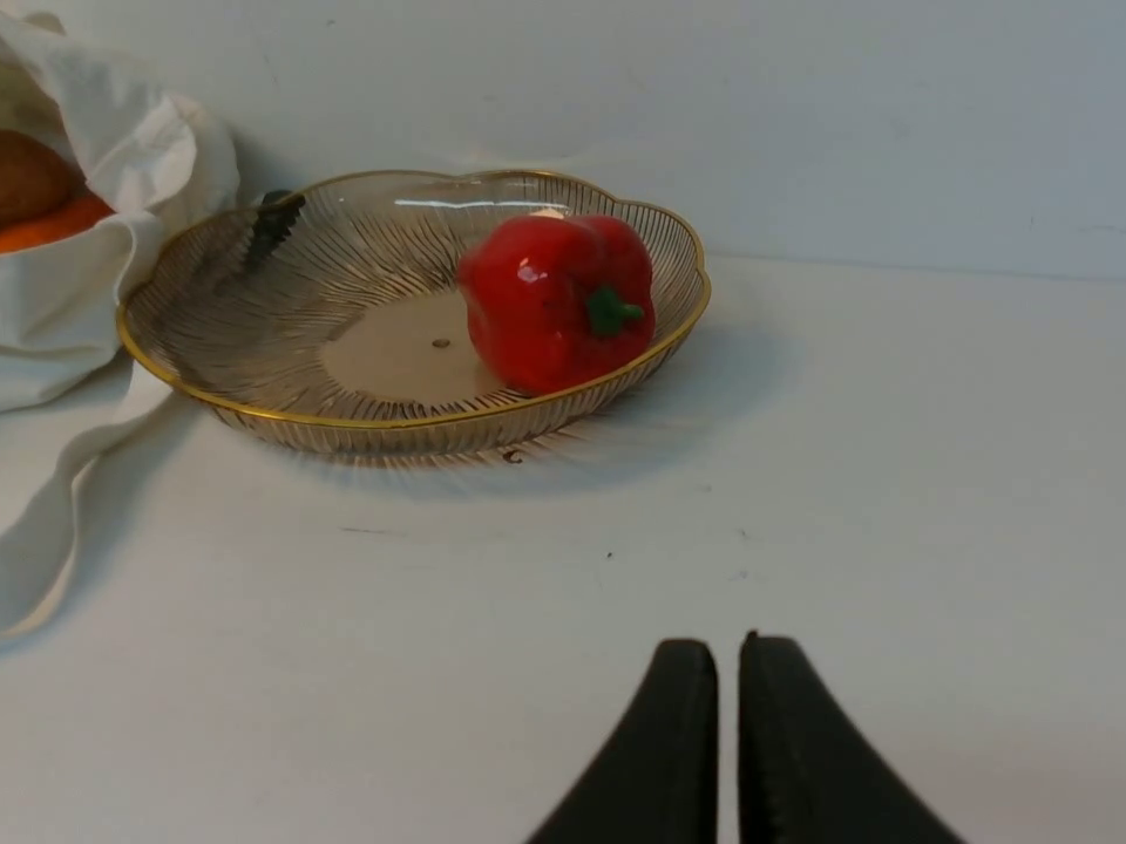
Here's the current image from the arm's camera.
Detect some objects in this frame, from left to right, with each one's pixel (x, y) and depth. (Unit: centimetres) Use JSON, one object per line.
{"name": "glass bowl", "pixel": [326, 318], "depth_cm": 49.6}
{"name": "red bell pepper", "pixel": [555, 304], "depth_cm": 40.3}

